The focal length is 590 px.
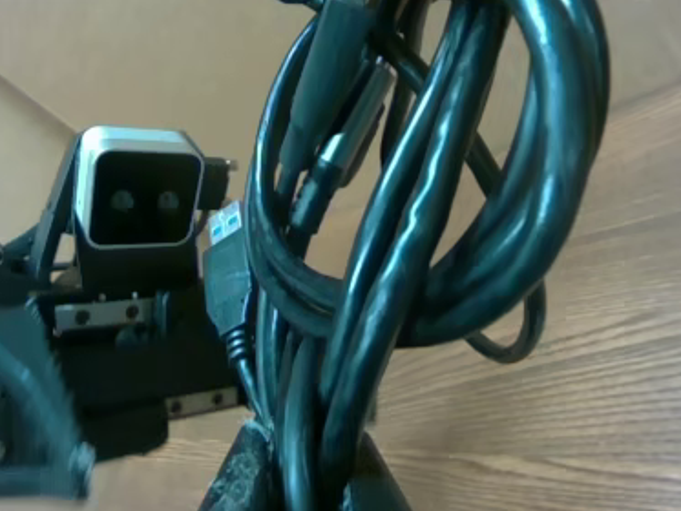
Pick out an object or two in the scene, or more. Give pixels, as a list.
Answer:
- cords (479,156)
- black plug (227,254)

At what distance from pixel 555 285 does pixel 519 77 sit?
0.230m

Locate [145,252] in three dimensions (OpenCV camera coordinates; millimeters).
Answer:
(-78, -1, 236)

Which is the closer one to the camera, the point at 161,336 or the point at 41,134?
the point at 161,336

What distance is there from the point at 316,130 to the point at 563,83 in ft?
0.150

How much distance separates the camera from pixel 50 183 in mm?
1029

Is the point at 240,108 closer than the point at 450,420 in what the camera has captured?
No

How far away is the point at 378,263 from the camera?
0.270ft

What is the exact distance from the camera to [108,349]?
234 mm

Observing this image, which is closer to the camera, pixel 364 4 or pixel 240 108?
pixel 364 4

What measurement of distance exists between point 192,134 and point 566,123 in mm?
889

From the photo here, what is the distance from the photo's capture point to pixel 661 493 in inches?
15.86

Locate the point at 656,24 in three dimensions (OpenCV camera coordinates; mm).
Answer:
(293, -215, 548)

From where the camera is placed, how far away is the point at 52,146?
1051 millimetres

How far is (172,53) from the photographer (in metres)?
0.784

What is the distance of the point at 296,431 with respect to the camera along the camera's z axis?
8.2 centimetres

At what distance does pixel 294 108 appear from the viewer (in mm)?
104

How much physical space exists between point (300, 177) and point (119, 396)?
0.533 ft
